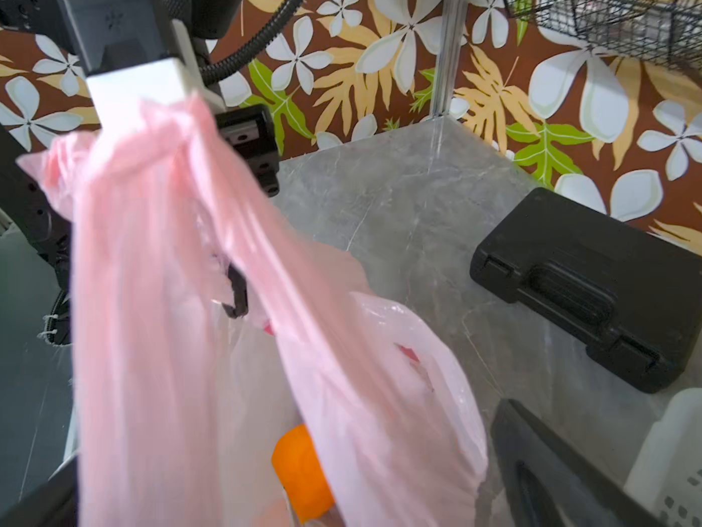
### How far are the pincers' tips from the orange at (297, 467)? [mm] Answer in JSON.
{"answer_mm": 275}

